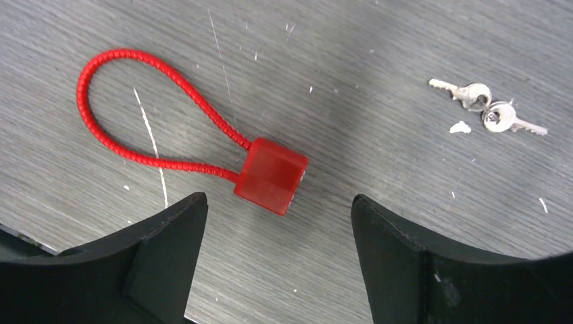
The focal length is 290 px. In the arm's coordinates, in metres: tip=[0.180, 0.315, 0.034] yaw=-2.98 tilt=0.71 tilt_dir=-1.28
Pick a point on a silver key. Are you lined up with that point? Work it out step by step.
Silver key: pixel (474, 94)
Going straight down, the gripper lands at: (277, 198)
Error right in the image ≈ 0.101 m
Error up in the image ≈ 0.053 m
Image right, in the arm's axes = (cos(yaw), sin(yaw)) = (cos(-2.98), sin(-2.98)) = (-0.987, -0.161)
Image up, in the arm's axes = (-sin(yaw), cos(yaw)) = (0.161, -0.987)
Move = error right * image right + error up * image up = 0.101 * (-0.987, -0.161) + 0.053 * (0.161, -0.987) = (-0.091, -0.069) m
Target = tip + move = (0.180, 0.315) + (-0.091, -0.069) = (0.089, 0.246) m
Distance to move = sqrt((-0.091)^2 + (-0.069)^2) = 0.114 m
Lined up (within 0.02 m)? 0.114 >= 0.02, so no
